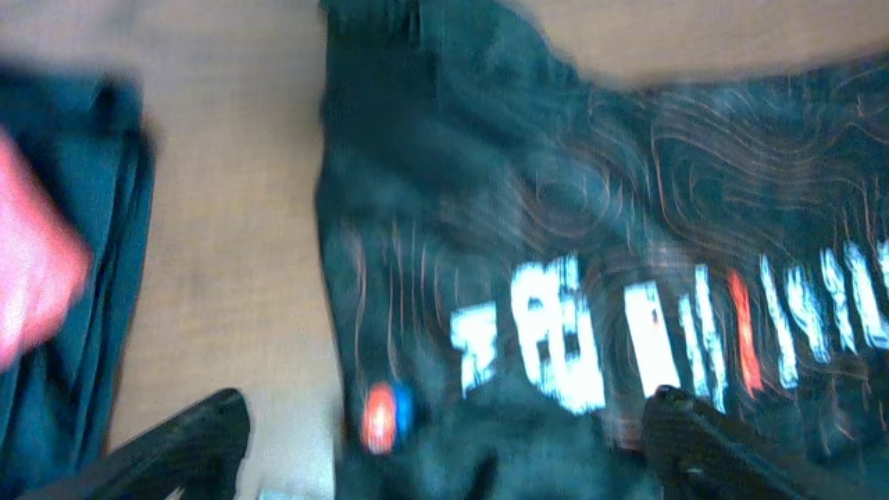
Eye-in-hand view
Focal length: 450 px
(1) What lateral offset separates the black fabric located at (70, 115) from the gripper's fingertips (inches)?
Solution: 8.2 inches to the left
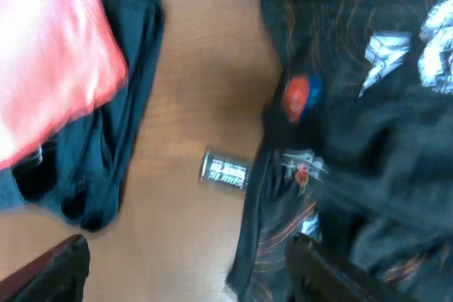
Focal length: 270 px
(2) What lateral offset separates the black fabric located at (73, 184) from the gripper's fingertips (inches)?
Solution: 4.1 inches to the left
